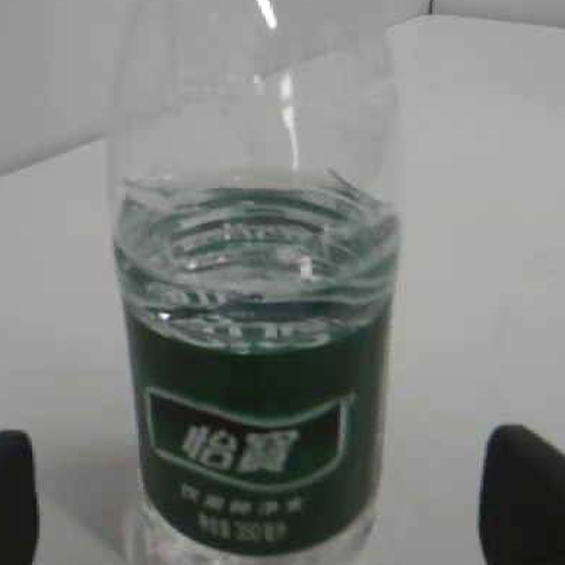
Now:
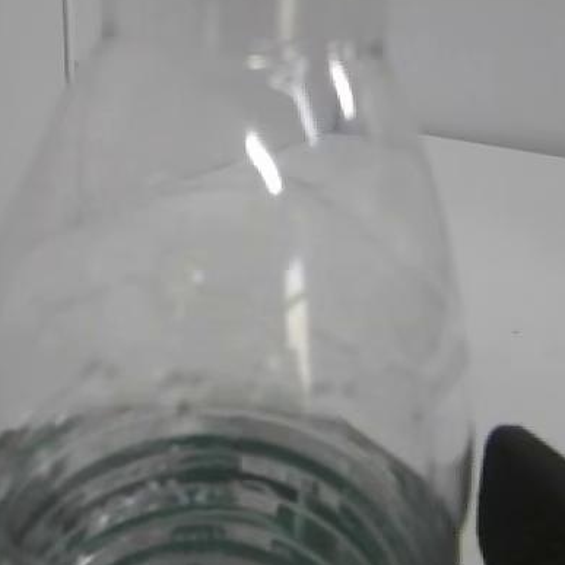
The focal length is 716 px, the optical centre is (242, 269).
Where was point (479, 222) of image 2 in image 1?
[556, 105]
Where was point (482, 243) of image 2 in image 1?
[555, 123]
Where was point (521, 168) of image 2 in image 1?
out of view
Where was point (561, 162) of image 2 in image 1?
out of view
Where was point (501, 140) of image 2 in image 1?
out of view
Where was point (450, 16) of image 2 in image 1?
out of view
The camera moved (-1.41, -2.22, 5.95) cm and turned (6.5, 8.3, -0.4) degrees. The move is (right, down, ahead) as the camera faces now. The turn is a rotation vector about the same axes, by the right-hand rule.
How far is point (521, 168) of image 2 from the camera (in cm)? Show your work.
In image 1: out of view, so can't triangulate
Depth ~ 61.3 cm
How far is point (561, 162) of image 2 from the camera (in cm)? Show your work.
In image 1: out of view, so can't triangulate
Depth ~ 64.1 cm
